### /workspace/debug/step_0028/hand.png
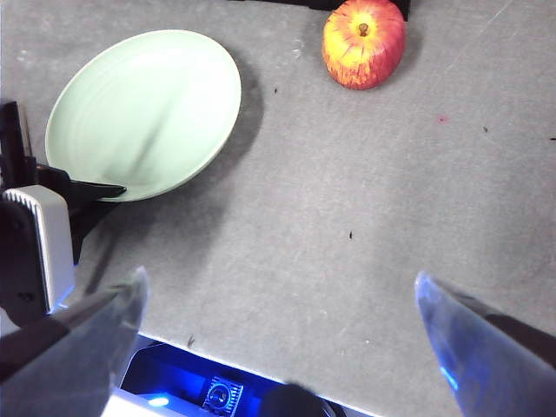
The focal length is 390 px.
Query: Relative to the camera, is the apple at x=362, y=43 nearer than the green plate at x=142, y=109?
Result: yes
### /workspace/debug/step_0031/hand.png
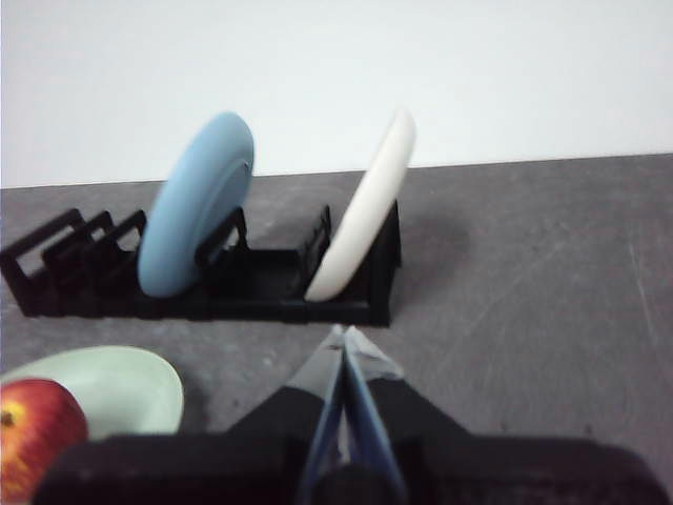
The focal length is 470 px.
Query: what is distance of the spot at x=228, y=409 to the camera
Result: approx. 36 cm
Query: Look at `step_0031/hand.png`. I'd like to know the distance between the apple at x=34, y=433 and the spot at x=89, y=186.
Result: approx. 71 cm
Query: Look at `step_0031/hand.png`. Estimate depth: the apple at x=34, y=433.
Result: approx. 28 cm
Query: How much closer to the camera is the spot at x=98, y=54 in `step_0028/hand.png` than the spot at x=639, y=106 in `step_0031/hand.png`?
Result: 24 cm
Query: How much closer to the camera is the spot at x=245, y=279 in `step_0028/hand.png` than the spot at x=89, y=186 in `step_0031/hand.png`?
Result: 55 cm
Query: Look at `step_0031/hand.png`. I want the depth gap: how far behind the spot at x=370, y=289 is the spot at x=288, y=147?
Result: approx. 39 cm
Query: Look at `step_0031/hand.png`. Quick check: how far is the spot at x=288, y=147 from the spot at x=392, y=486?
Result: approx. 76 cm
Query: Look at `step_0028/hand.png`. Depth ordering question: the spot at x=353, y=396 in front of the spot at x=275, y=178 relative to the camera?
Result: yes
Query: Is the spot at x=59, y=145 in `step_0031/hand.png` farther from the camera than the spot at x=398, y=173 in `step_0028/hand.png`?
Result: yes
